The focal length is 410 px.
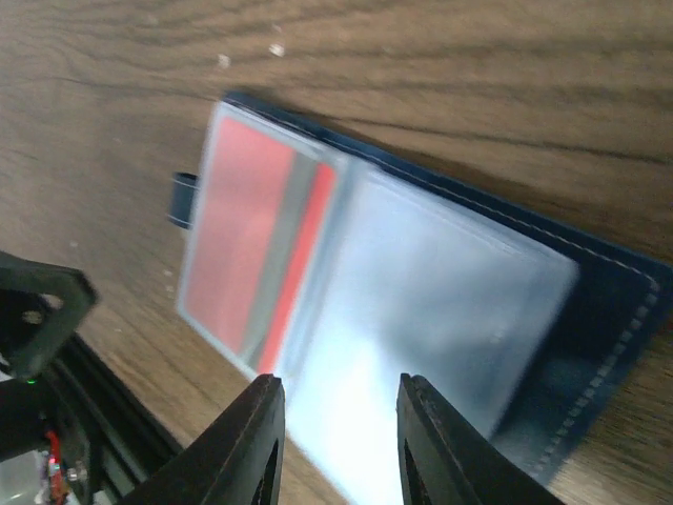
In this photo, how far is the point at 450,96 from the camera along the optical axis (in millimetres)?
110

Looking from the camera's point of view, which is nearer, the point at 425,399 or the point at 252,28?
the point at 425,399

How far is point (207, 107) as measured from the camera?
18.2 cm

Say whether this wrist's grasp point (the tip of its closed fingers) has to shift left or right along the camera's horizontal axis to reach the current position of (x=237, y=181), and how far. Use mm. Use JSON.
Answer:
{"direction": "left", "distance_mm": 37}

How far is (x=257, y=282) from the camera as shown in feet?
0.491

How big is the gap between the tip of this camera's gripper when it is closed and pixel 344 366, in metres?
0.032

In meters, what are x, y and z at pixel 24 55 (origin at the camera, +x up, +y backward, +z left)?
(0.168, -0.345, 0.263)

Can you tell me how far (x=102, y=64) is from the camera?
0.249 m

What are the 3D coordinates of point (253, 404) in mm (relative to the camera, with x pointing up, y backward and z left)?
(-29, -77, 15)

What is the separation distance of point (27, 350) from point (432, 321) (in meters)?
0.173

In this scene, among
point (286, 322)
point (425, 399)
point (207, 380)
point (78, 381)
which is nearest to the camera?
point (425, 399)

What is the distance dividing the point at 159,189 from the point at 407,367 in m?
0.166

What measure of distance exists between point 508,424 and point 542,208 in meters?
0.053

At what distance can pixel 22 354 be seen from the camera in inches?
6.93

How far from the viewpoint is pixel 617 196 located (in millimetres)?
88

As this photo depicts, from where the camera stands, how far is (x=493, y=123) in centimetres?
10.3

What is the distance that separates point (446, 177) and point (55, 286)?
14.9 centimetres

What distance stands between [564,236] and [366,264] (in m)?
0.051

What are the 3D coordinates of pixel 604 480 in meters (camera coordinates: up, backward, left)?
(-0.053, -0.094, -0.062)

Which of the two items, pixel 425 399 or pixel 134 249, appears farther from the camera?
pixel 134 249

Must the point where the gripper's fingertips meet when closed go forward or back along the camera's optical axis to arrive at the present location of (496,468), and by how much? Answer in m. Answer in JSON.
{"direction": "back", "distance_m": 0.038}

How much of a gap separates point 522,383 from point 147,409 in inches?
8.97

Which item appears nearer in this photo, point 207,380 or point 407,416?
point 407,416

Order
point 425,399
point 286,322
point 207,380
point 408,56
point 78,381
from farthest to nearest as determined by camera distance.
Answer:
1. point 78,381
2. point 207,380
3. point 286,322
4. point 408,56
5. point 425,399

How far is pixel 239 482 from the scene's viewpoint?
6.5 cm

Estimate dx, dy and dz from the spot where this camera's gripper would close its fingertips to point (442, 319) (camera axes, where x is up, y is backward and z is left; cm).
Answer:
(1.7, -1.0, -2.6)

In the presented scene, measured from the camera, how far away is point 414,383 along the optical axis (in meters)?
0.088
